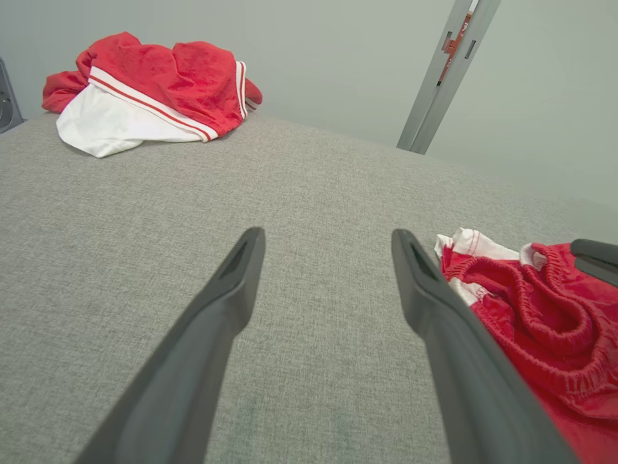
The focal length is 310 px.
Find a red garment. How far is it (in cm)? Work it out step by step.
Location: (188, 76)
Endpoints: (78, 67), (260, 102)
Size in pixels = sqrt((260 - 78)^2 + (102 - 67)^2) = 185 px
Actual size: about 22.6 cm
Depth = focal length * actual size / size in pixels = 310 * 22.6 / 185 = 37.9 cm
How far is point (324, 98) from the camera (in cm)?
70.0
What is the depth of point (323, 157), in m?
0.360
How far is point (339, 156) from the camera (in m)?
0.373
